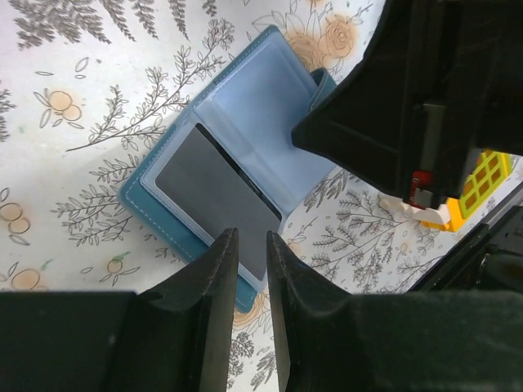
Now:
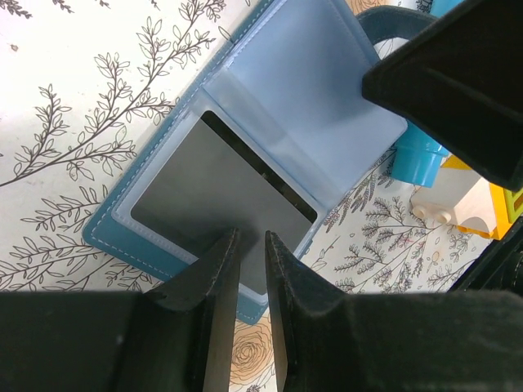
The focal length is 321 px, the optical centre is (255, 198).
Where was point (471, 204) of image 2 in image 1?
hidden
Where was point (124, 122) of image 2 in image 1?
[161, 113]
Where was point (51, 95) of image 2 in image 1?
[117, 92]
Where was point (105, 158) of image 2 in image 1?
[147, 136]
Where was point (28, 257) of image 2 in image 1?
[90, 199]
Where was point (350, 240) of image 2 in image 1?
[326, 221]
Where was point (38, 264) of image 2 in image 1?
[96, 205]
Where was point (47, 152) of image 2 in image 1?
[110, 128]
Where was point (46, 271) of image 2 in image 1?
[100, 211]
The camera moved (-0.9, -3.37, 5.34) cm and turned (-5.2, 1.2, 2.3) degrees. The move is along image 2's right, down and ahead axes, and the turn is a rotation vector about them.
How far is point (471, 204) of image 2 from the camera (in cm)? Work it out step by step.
Same point in image 1: hidden, so can't triangulate
Depth by eye ≈ 20.7 cm
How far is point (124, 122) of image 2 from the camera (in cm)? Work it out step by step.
Same point in image 1: (161, 113)
Lens distortion: small
With the camera's turn undone = (161, 113) rotated by (5.2, -1.2, -2.3) degrees = (147, 84)
Shift in y = 84 - 122 = -38 px
Pixels from centre = 84 - 198 = -114 px
Depth = (focal length × move down - pixels from centre × move ahead) / shift = (321 × (-3.37) - (-114) × 5.34) / (-38) = (-1081.77 - (-608.76)) / (-38) = -473.01 / (-38) = 12.4 cm
